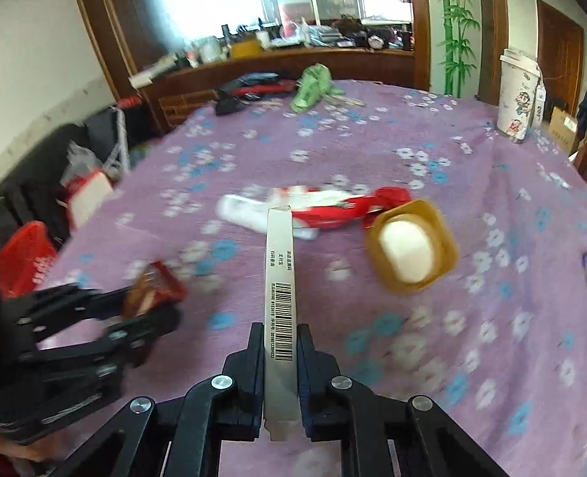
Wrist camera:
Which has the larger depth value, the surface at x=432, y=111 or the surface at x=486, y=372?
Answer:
The surface at x=432, y=111.
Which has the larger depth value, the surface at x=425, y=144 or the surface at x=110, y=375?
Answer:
The surface at x=425, y=144.
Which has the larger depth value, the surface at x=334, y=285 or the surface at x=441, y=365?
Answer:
The surface at x=334, y=285.
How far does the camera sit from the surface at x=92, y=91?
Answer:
1100 mm.
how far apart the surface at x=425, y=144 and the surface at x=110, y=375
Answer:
448 mm.
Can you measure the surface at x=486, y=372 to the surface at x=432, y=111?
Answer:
500 mm.
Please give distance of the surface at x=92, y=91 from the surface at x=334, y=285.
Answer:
1838 mm.
